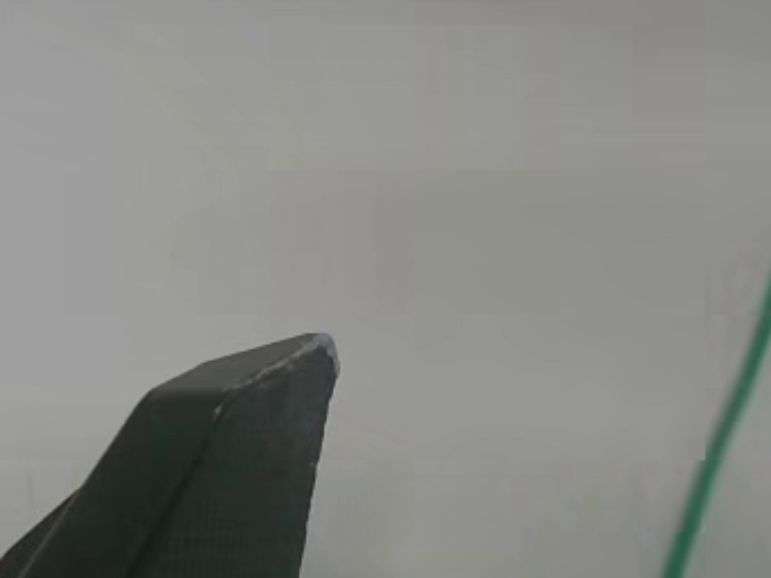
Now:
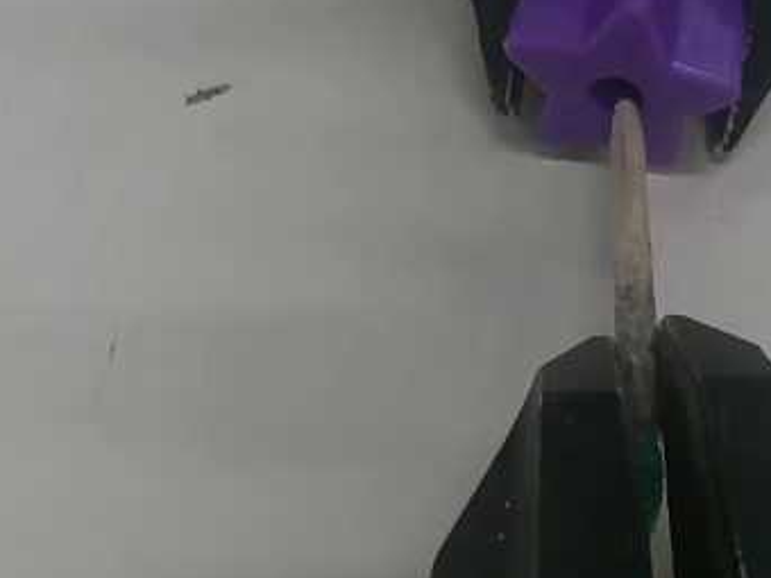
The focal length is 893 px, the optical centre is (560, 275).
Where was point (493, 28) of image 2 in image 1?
out of view
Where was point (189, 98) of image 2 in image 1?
out of view
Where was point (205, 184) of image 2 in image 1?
out of view
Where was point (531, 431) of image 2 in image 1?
on the gripper
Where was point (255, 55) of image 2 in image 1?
out of view
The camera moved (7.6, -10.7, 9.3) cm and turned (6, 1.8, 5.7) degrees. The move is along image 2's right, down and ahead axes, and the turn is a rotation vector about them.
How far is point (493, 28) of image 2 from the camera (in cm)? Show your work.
In image 1: out of view, so can't triangulate
Depth ≈ 13.3 cm
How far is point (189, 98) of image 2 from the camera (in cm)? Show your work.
In image 1: out of view, so can't triangulate
Depth ≈ 14.9 cm
